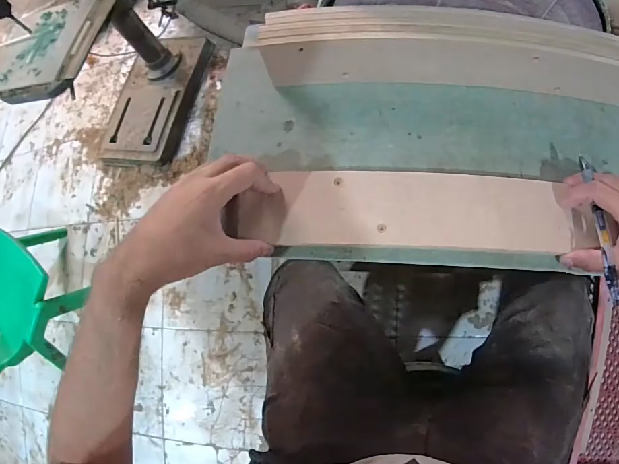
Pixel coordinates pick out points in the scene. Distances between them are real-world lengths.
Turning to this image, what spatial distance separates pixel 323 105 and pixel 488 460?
16.23 inches

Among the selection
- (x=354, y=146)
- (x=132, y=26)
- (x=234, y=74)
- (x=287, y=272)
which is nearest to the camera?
(x=354, y=146)

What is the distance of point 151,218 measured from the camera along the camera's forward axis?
299 mm

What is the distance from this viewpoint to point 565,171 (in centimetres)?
34.9

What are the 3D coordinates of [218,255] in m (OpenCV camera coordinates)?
(-0.072, 0.018, 0.324)

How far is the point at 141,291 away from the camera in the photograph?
0.284 m

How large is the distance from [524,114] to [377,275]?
619mm

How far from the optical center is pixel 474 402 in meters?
0.414

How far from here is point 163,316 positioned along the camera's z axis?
3.373 ft

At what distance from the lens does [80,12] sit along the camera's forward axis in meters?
0.667

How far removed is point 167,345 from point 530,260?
918 millimetres

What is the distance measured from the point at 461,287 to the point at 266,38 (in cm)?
74.8

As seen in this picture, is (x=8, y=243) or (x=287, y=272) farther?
(x=8, y=243)

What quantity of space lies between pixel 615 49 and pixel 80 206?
1324 mm

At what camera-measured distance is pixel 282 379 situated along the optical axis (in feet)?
1.620

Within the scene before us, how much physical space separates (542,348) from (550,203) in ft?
0.762

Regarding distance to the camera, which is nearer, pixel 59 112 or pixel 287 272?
pixel 287 272

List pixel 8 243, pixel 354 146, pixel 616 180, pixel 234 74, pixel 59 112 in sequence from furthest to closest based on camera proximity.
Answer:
pixel 59 112, pixel 8 243, pixel 234 74, pixel 354 146, pixel 616 180

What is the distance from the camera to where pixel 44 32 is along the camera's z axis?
0.678 metres

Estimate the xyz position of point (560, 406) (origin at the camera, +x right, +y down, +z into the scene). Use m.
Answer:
(0.304, 0.203, 0.403)

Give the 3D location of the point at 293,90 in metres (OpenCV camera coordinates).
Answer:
(-0.018, -0.146, 0.408)

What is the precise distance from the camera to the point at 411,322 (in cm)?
91.8

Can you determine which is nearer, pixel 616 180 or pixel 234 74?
pixel 616 180
